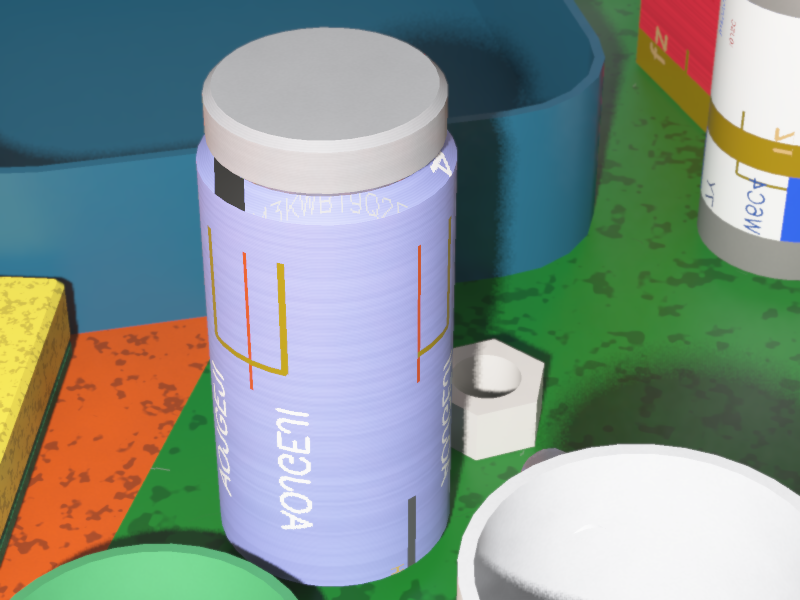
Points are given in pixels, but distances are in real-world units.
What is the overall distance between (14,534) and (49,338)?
6.4cm

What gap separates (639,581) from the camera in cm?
41.3

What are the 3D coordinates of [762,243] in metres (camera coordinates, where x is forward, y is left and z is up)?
(0.637, -0.119, 0.018)

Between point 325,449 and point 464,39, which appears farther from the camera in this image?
point 464,39

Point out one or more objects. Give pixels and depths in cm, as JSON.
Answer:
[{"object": "jar", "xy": [329, 301], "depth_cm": 46.2}]

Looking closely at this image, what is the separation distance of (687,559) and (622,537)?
0.047 feet

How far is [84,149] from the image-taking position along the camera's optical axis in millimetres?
702

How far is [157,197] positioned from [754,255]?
0.646 ft

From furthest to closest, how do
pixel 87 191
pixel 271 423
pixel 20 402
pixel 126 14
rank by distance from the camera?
pixel 126 14 > pixel 87 191 > pixel 20 402 > pixel 271 423

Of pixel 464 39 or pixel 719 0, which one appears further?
pixel 464 39

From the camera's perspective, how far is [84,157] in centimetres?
69.8

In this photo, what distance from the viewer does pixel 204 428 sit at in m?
0.579

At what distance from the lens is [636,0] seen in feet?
2.639

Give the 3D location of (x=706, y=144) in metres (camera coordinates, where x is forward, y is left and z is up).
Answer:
(0.647, -0.102, 0.052)

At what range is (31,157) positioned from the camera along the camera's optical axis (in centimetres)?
69.8

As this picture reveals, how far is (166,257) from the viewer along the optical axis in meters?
0.608

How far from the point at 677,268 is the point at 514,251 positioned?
0.056 meters

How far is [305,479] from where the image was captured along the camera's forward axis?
1.625 feet
